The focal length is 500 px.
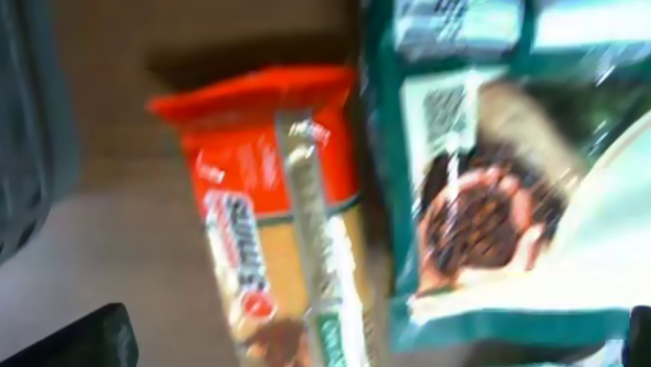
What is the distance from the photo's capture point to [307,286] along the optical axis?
0.860ft

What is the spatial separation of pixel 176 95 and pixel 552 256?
191 millimetres

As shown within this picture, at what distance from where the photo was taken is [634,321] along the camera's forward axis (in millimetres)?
88

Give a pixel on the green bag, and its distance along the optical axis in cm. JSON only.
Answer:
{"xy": [615, 104], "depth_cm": 17.2}

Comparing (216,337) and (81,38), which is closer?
(81,38)

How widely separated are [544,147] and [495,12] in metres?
0.058

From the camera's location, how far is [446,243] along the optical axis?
218mm

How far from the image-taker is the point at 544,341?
0.237 metres

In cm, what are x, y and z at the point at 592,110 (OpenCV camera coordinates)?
(10.1, -2.7, 17.6)

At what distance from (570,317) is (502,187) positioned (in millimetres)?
82

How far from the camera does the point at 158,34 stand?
265 mm

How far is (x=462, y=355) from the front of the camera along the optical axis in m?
0.293

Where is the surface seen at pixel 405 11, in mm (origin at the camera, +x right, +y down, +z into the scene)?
(29, -61, 172)

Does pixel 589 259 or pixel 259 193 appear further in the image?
pixel 259 193

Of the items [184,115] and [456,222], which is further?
[184,115]

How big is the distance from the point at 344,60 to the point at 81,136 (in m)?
0.157

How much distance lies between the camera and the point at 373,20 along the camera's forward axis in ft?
0.590

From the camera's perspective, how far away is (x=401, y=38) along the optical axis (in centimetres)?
17.7
